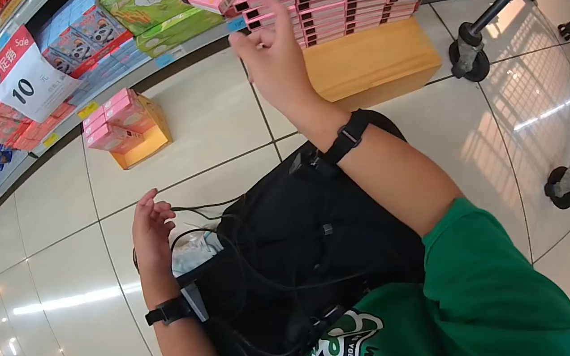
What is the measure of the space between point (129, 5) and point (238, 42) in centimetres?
32.8

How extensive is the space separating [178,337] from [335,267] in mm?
291

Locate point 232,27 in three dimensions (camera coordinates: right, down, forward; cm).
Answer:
(-12.0, -35.2, 56.8)

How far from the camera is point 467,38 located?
1.530ft

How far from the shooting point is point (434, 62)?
50.2cm

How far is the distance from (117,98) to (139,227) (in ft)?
1.112

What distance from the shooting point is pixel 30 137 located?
55.6cm

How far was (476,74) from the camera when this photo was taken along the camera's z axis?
21.27 inches

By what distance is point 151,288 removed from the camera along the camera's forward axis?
38.7 cm

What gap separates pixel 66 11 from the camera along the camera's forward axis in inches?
13.98

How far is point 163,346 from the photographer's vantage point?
0.356 metres

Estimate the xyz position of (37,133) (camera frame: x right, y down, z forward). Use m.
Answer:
(-0.735, -0.140, 0.566)

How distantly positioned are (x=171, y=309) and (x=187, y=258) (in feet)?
0.697

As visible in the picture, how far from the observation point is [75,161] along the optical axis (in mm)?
929

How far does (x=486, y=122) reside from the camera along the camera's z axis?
0.576 meters

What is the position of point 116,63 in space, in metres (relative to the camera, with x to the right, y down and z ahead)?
(-0.402, -0.279, 0.533)
